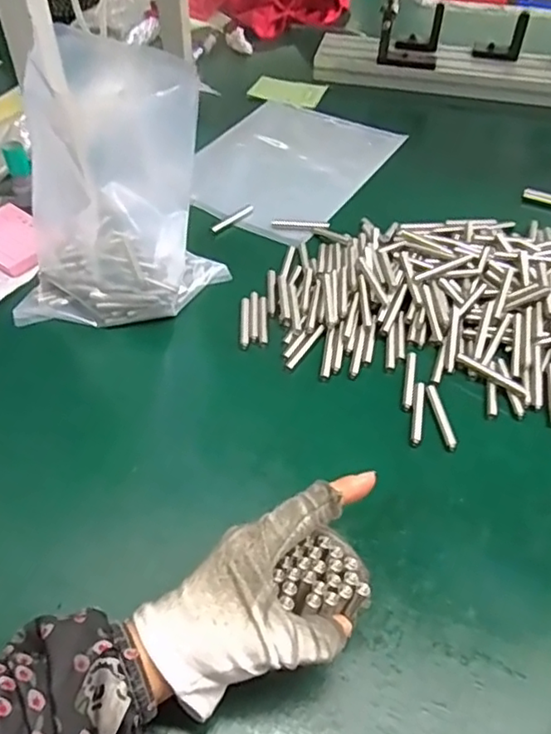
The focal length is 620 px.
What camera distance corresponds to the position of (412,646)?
348mm

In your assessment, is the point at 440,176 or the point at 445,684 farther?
the point at 440,176

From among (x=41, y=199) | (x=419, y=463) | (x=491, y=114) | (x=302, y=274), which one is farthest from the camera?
(x=491, y=114)

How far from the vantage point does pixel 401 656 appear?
34.4cm

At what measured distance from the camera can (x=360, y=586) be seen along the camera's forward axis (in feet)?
1.04

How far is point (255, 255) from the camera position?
0.60 m

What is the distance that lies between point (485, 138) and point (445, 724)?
0.80m

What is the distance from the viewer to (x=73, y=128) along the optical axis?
47.7cm

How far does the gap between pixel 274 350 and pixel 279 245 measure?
0.485 feet

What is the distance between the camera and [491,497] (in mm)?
418

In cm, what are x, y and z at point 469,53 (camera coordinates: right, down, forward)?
(28.3, -45.8, 91.9)

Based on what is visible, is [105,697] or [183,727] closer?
[105,697]

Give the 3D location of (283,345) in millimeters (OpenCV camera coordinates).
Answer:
(6, -18, 517)

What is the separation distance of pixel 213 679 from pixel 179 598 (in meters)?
0.04

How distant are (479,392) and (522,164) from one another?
0.55 meters

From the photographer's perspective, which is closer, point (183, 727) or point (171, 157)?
point (183, 727)

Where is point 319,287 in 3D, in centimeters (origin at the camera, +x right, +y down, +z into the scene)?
(4.0, -7.1, 55.7)

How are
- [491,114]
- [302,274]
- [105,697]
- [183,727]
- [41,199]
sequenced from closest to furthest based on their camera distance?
[105,697]
[183,727]
[41,199]
[302,274]
[491,114]

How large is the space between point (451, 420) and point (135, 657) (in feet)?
0.92

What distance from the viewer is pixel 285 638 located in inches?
11.60

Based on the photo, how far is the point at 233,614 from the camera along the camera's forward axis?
0.970 ft

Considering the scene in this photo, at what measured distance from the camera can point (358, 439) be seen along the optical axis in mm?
453

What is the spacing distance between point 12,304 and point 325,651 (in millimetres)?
404
